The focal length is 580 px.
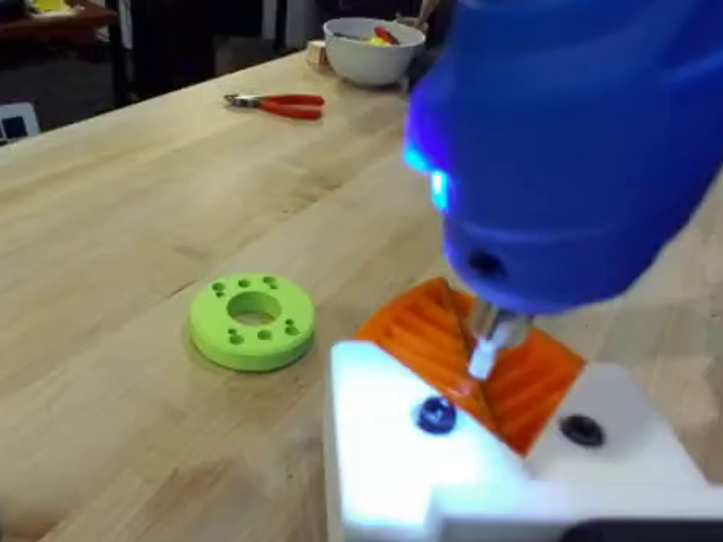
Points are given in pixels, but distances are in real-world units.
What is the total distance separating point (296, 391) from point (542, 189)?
0.308 m

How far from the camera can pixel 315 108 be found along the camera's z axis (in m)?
0.775

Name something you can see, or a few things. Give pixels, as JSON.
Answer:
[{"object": "screw", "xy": [436, 414]}, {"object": "holder", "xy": [499, 447]}]

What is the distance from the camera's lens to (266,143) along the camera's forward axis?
0.677 m

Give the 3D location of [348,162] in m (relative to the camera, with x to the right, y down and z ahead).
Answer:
(-0.015, -0.123, 0.659)

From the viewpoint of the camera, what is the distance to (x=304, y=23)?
2936 millimetres

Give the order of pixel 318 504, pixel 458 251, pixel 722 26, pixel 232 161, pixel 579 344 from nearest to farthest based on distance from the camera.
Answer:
pixel 722 26
pixel 458 251
pixel 318 504
pixel 579 344
pixel 232 161

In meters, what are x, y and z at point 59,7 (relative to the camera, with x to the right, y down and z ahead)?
(-0.773, -0.677, 1.421)

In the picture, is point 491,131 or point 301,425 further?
point 301,425

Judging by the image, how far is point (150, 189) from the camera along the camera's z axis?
0.553 metres

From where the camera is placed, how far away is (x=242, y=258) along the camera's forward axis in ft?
1.583

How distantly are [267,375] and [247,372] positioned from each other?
1.4cm

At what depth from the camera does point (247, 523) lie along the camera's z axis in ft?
0.968

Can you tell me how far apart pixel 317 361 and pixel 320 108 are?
18.73 inches

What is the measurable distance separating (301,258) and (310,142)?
0.815ft

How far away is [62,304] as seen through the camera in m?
0.406

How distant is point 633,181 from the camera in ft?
0.272

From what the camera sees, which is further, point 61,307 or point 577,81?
point 61,307
